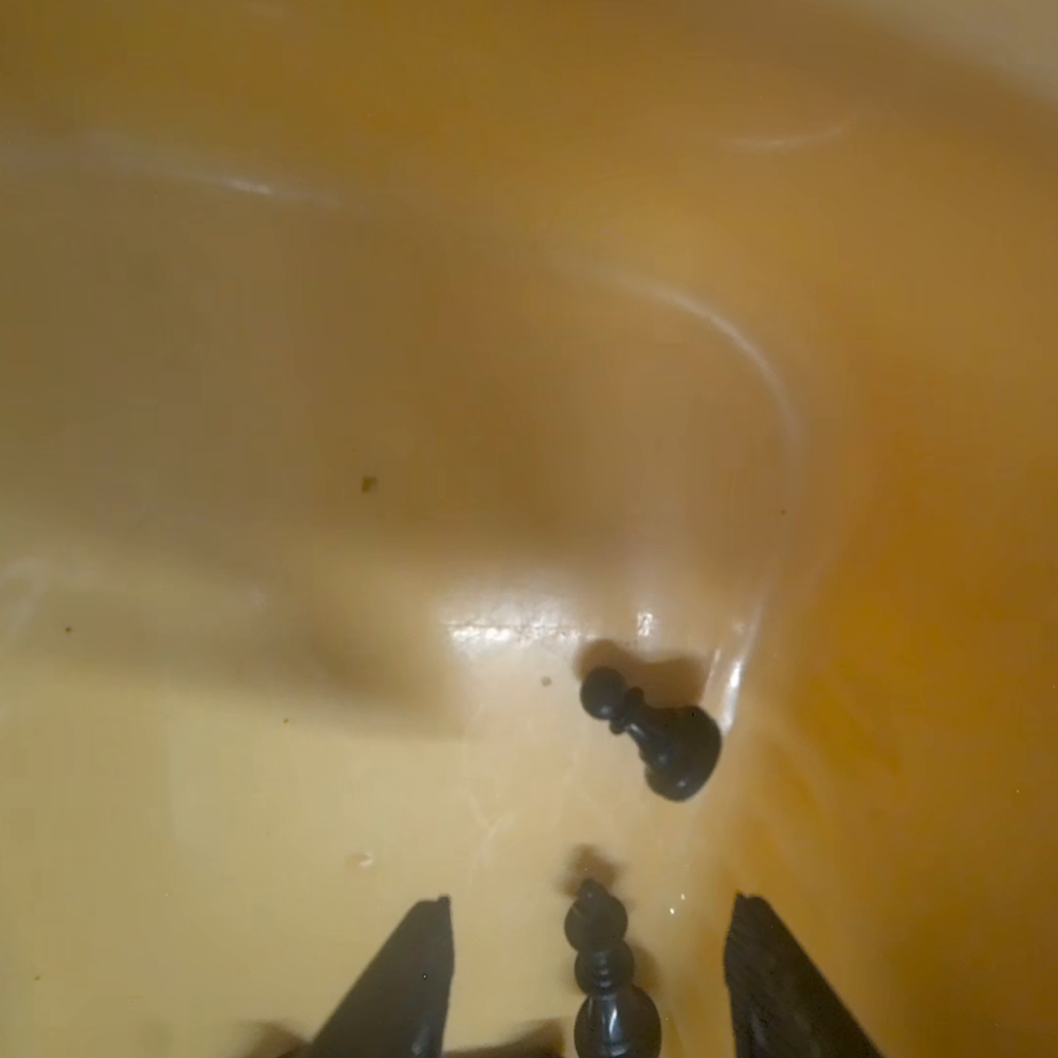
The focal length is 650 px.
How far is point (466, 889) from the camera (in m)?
0.13
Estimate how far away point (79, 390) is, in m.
0.08
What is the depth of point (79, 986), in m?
0.13
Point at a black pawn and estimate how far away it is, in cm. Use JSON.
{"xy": [678, 737], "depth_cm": 11.3}
